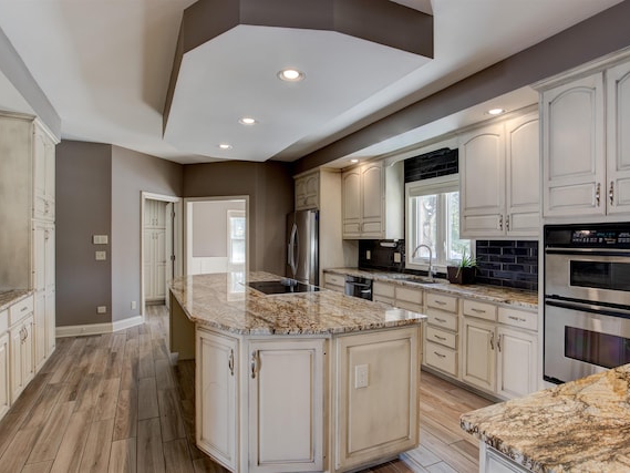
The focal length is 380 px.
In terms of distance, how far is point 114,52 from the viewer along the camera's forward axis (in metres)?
2.54

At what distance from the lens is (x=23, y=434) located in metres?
2.49

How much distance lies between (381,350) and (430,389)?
4.87ft

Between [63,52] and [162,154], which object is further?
[162,154]

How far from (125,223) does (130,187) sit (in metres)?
0.50

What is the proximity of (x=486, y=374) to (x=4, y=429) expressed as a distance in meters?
3.45

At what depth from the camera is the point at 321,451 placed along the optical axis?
1.95 m

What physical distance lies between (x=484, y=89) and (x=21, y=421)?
4.02 m

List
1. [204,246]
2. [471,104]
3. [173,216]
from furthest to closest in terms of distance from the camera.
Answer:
[204,246]
[173,216]
[471,104]

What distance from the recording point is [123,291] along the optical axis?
5.26m

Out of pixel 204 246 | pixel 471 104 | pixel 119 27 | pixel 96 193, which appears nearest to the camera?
pixel 119 27

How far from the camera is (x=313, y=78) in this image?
91.9 inches

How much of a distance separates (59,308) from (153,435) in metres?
3.23

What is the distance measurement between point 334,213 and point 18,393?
3.79 m

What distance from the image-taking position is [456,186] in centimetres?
391

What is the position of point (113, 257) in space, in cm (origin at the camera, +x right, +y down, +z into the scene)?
(-270, 28, 508)

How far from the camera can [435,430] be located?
2.52m

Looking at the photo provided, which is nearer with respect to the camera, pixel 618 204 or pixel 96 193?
pixel 618 204

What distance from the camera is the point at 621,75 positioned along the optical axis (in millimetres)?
2001

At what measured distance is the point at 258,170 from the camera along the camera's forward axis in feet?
19.6

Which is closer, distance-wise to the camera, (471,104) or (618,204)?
(618,204)

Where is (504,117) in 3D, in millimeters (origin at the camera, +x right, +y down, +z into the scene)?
(1490, -933, 2976)

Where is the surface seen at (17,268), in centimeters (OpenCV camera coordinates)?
(-254, 27, 324)
